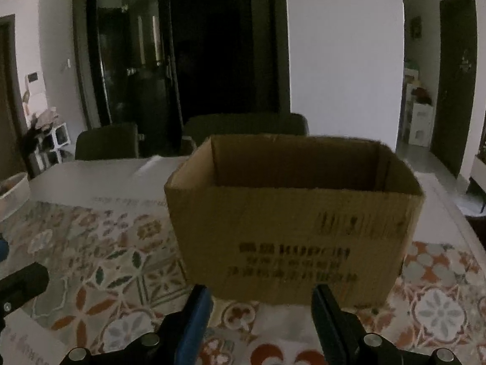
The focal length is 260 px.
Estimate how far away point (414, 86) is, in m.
2.729
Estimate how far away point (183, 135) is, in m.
0.704
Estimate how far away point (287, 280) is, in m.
0.255
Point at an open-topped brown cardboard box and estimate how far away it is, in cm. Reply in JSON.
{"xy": [295, 226], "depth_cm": 21.2}
